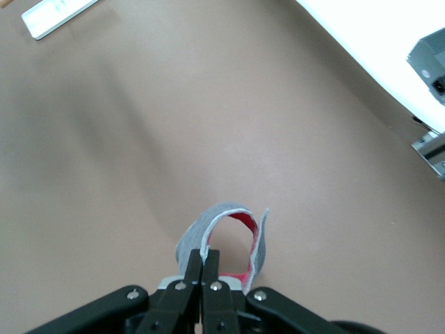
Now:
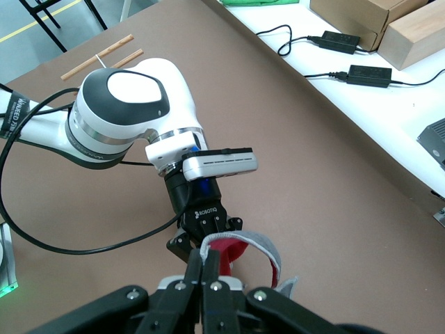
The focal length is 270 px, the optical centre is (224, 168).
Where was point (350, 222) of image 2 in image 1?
[320, 153]
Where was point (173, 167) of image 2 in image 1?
moved
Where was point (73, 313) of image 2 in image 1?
on the gripper
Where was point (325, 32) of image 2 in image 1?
out of view
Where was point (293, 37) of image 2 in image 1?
out of view
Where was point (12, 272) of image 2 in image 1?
out of view
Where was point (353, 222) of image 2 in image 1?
[323, 153]
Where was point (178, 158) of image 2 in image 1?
moved
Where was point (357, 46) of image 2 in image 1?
out of view
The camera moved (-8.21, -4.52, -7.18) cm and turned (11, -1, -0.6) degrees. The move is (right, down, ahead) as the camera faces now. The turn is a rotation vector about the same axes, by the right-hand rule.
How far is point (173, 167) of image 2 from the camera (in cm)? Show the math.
Match in image 1: it moved, so can't triangulate
Depth by eye ~ 40.0 cm
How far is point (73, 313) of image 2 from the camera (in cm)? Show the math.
Match in image 1: it moves with the camera, so can't triangulate
Depth by eye ~ 9.9 cm
